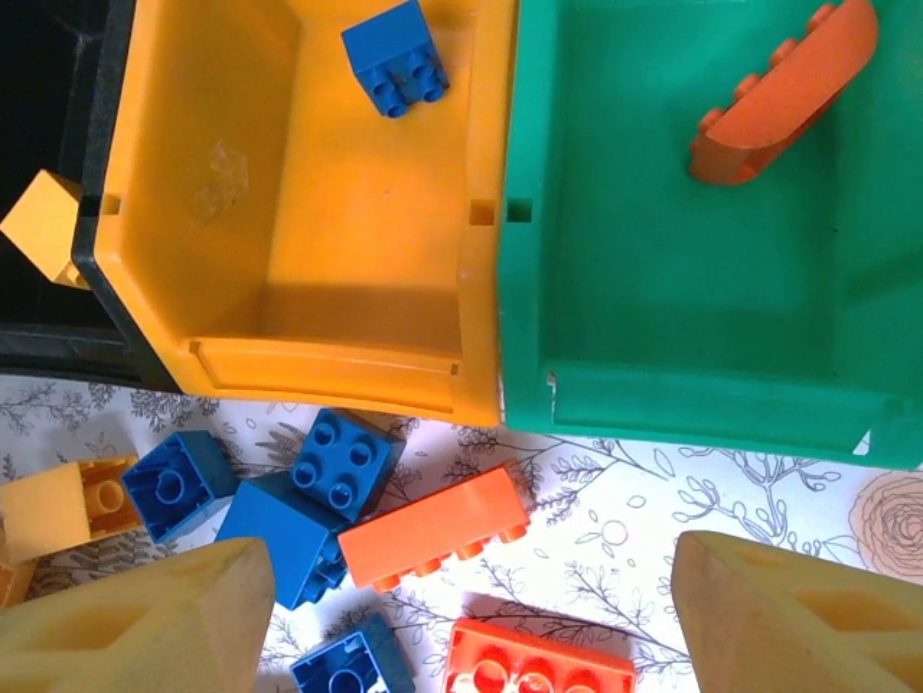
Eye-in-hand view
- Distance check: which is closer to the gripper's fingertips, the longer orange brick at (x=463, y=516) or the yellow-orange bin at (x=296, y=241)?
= longer orange brick
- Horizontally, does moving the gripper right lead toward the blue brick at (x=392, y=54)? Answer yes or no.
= No
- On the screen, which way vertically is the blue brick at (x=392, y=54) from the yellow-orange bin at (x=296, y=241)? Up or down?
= up
